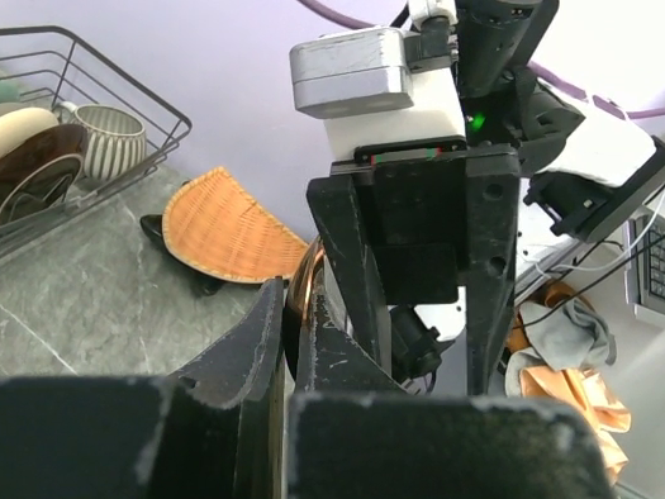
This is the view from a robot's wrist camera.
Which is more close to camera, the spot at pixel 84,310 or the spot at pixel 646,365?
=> the spot at pixel 84,310
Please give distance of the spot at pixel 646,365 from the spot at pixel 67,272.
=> ~122.2 centimetres
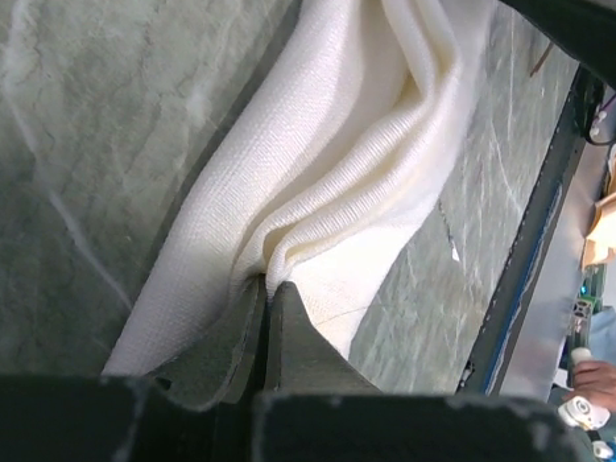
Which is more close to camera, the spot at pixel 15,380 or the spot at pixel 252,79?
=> the spot at pixel 15,380
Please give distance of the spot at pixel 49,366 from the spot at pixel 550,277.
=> ~59.2 centimetres
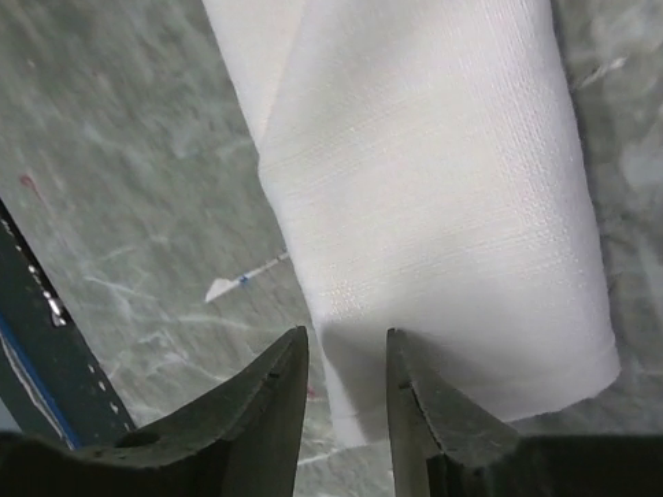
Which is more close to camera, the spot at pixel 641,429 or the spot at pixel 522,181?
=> the spot at pixel 522,181
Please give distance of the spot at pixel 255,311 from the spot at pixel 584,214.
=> ~13.0 centimetres
